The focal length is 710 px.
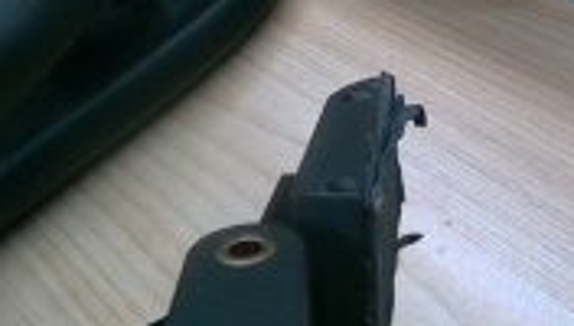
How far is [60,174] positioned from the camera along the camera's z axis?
0.226 m

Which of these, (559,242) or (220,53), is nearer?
(559,242)

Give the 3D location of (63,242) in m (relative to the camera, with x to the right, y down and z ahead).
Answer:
(-0.063, 0.022, 0.228)

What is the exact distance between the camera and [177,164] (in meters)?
0.229

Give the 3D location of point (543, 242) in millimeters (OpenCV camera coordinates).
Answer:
(66, 21, 177)

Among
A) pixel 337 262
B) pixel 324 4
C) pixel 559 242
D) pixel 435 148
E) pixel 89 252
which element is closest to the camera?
pixel 337 262

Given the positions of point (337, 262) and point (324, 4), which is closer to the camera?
point (337, 262)

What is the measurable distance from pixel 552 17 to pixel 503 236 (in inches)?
3.00

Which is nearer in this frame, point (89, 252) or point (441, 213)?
point (441, 213)

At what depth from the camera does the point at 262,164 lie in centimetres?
21.9

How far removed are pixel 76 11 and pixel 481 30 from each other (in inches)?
4.63

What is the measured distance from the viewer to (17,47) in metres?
0.200

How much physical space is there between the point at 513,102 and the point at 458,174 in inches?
1.12

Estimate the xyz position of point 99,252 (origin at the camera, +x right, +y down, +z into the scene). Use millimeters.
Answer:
(-51, 25, 222)

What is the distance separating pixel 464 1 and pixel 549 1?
0.092ft

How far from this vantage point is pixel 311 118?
0.222 m

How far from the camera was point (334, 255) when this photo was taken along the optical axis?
0.077 metres

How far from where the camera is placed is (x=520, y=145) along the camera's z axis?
0.634 ft

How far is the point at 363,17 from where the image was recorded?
236mm

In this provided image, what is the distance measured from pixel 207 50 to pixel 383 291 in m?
0.164

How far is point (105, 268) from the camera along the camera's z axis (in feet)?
0.717

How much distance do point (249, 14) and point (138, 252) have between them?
0.081 metres

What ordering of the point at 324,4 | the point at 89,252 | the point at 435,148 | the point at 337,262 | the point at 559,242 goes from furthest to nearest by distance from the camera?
the point at 324,4 > the point at 89,252 > the point at 435,148 > the point at 559,242 > the point at 337,262
